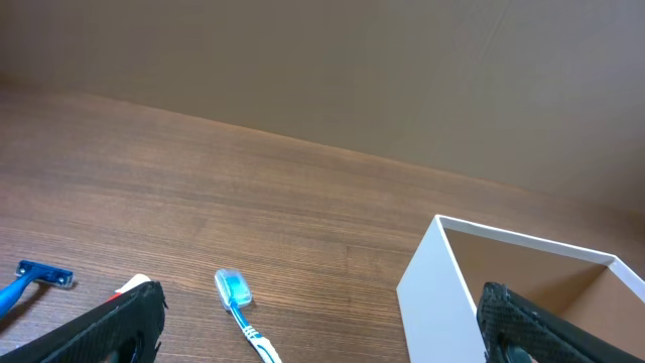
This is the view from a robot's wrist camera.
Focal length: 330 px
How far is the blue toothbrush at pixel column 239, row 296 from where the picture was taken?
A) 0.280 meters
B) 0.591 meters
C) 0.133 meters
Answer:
A) 0.280 meters
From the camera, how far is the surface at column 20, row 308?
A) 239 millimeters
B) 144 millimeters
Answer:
A) 239 millimeters
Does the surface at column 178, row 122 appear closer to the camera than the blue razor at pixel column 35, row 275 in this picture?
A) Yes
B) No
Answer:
B) No
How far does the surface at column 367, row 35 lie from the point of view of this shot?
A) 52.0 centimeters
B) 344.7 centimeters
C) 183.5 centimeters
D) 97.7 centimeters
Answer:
A) 52.0 centimeters
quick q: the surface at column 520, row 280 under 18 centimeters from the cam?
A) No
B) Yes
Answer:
A) No
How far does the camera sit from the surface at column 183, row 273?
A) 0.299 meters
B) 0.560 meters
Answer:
A) 0.299 meters
